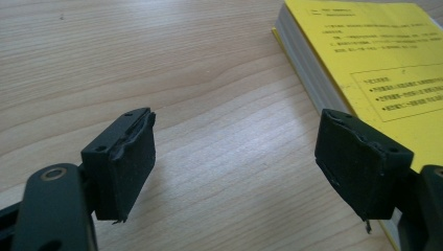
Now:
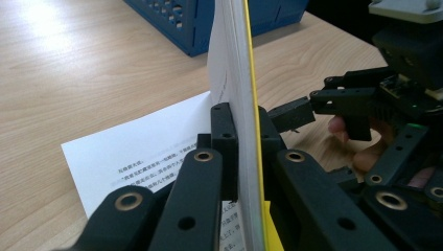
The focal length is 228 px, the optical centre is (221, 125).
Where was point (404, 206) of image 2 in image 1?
on the gripper
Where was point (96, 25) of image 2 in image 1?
out of view
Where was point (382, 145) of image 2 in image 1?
out of view
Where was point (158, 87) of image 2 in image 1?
out of view
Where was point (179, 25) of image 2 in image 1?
out of view
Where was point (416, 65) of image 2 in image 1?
out of view
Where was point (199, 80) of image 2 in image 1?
out of view
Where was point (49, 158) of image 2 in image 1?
[249, 24]
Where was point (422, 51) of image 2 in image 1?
out of view
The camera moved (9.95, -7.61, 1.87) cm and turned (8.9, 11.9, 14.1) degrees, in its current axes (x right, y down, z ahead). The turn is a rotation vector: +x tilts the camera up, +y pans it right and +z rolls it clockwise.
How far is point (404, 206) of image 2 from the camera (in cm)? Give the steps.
Same point in image 1: it moves with the camera, so can't triangulate
Depth by eye ~ 5.7 cm
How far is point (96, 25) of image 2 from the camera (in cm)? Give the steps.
Same point in image 1: out of view, so can't triangulate
Depth by eye ~ 29.9 cm
